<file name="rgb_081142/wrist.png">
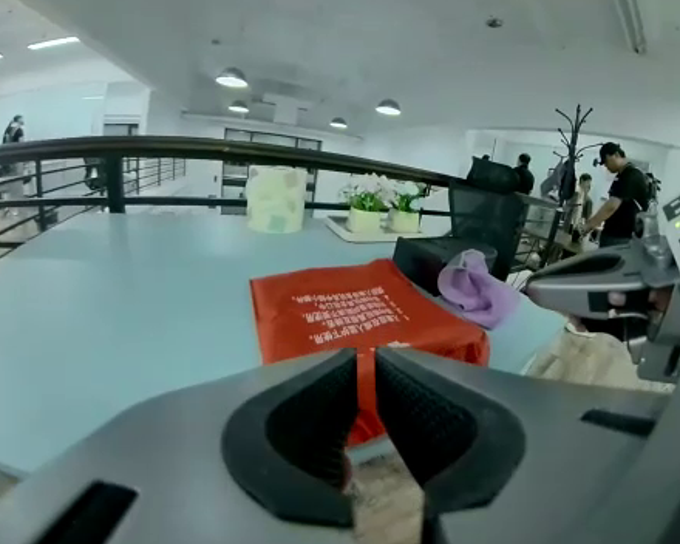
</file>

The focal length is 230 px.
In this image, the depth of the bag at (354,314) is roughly 34.8 cm.
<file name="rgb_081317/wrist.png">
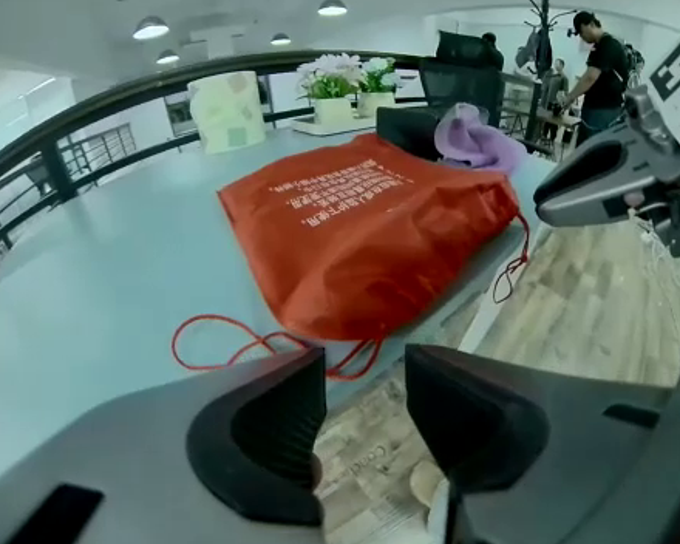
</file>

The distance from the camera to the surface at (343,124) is 54.0 cm.
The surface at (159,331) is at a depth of 15.1 cm.
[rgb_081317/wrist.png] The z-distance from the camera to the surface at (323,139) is 49.5 cm.
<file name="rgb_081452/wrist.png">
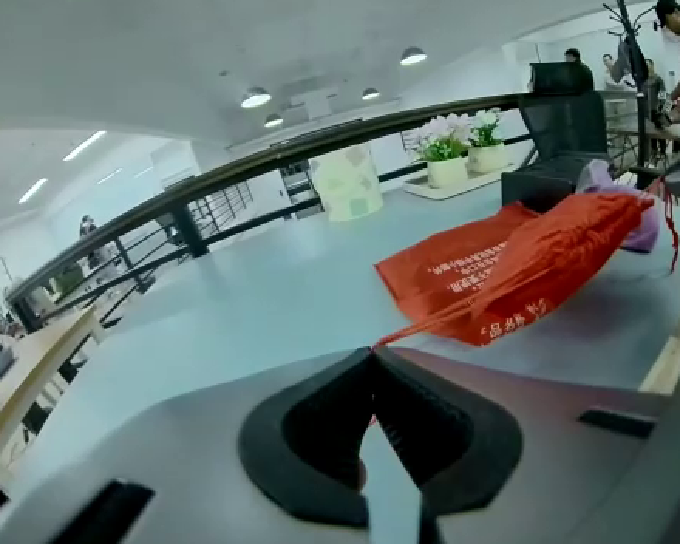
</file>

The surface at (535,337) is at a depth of 16.9 cm.
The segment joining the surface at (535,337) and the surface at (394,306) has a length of 15.4 cm.
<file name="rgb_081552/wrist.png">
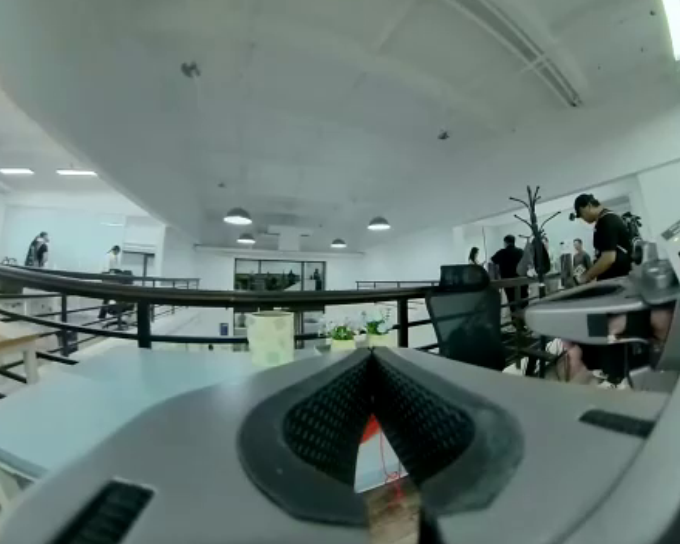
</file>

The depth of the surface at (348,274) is 597.8 cm.
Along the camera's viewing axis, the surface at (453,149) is 354.4 cm out.
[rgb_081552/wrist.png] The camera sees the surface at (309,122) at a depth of 308.1 cm.
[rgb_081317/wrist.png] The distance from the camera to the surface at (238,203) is 25.2 cm.
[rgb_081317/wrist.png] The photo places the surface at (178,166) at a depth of 47.1 cm.
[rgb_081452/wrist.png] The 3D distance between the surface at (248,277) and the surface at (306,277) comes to 15.7 cm.
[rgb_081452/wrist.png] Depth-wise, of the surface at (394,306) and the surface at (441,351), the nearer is the surface at (441,351).
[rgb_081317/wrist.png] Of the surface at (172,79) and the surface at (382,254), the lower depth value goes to the surface at (382,254).
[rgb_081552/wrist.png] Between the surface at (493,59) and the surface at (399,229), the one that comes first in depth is the surface at (493,59).
